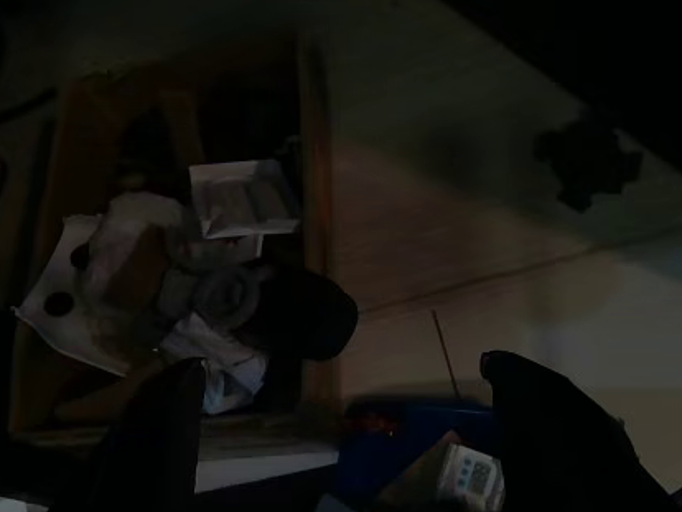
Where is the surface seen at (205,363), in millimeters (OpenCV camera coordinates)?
(-119, 93, 575)

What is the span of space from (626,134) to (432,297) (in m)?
0.27

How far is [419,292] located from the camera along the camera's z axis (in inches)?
28.96

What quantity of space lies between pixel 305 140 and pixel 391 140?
19.9 centimetres

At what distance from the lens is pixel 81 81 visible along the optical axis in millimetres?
773

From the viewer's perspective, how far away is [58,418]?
61.7 centimetres

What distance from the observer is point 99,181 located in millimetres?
799

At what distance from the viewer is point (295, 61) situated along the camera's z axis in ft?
2.43

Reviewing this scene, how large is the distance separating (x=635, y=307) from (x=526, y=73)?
0.32 metres

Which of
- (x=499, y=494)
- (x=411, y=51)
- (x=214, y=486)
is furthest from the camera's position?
(x=411, y=51)

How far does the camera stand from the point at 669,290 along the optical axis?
675 millimetres

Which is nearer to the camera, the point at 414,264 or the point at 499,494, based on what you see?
the point at 499,494

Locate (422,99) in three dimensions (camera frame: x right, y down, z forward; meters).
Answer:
(0.099, -0.193, 0.848)

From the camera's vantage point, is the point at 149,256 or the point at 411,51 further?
the point at 411,51

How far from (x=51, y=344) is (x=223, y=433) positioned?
0.18 metres

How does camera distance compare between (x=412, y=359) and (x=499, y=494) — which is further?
(x=412, y=359)

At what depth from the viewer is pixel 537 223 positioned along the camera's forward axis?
2.429 ft

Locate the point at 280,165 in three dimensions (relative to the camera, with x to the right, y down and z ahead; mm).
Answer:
(-68, -100, 744)

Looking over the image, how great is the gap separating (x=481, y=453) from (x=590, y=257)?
0.24 m

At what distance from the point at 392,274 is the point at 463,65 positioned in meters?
0.29

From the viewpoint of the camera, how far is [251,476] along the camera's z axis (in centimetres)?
69.1

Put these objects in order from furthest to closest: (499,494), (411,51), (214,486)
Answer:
(411,51), (214,486), (499,494)

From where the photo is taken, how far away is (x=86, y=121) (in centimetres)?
78.8
